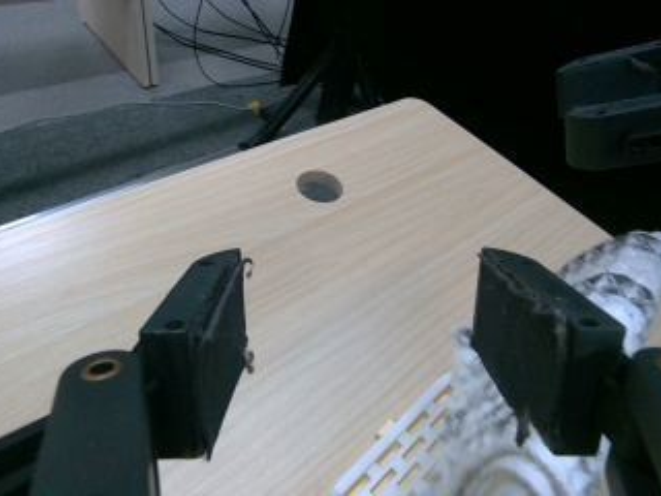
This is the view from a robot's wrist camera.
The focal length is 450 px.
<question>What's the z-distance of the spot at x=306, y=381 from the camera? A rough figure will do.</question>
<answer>About 328 mm.</answer>
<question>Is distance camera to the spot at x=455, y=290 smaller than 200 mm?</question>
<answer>No.</answer>
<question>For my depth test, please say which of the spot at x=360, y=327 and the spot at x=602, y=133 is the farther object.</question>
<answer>The spot at x=360, y=327.</answer>
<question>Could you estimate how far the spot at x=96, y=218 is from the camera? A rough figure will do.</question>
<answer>About 386 mm.</answer>
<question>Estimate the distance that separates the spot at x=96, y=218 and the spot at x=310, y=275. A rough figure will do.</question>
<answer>About 193 mm.</answer>
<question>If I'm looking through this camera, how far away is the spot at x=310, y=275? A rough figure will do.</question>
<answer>About 391 mm.</answer>
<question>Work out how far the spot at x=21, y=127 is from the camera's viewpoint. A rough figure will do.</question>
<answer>About 1316 mm.</answer>
